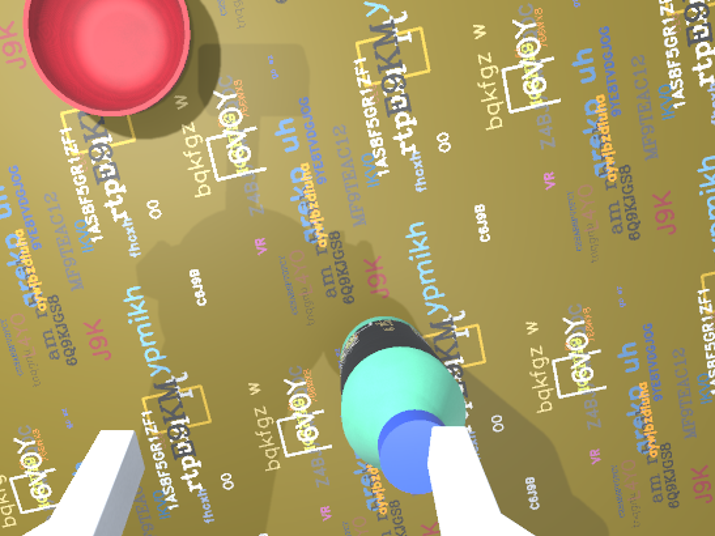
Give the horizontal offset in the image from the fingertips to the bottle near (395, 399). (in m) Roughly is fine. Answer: right: 0.04 m
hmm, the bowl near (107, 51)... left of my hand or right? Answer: left
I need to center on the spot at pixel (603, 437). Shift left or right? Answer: right
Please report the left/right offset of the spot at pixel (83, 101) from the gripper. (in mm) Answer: left: 136 mm
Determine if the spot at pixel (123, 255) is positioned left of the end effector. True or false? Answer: true
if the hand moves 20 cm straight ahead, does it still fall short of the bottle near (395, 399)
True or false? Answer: false
